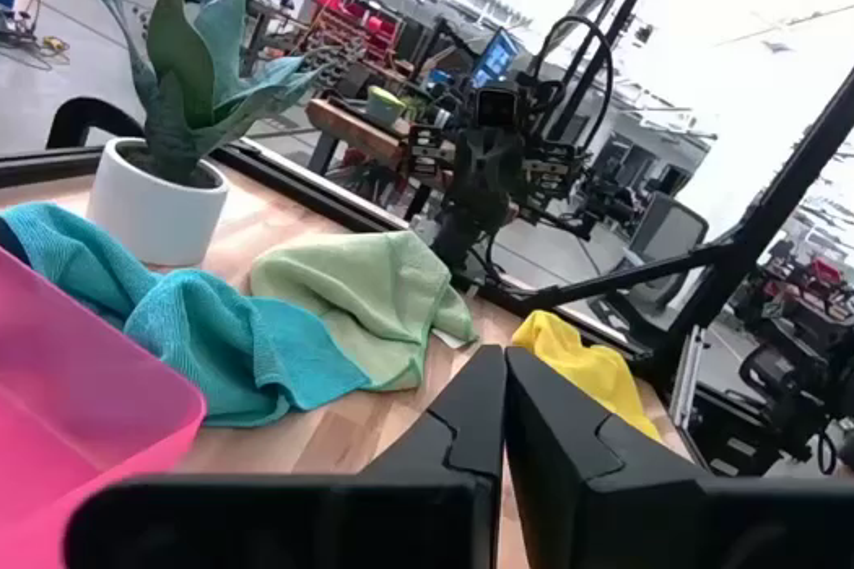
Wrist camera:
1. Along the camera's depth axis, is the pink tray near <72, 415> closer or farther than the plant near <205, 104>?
closer
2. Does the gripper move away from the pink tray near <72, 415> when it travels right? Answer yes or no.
Yes.
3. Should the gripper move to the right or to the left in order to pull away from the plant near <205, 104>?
right
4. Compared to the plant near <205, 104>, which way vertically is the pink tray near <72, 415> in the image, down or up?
down
